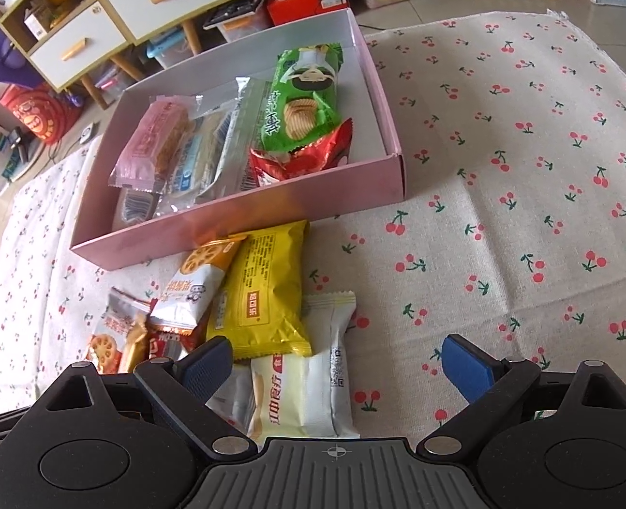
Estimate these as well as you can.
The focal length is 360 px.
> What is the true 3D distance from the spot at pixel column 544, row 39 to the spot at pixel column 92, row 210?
Close to 432 mm.
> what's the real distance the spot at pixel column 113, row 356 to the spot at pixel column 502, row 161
Looks like 305 mm.
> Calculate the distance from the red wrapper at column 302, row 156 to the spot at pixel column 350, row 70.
Around 133 mm.
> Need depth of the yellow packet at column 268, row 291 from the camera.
The depth is 189 mm.
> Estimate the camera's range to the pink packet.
Approximately 259 mm.
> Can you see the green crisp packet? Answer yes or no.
yes
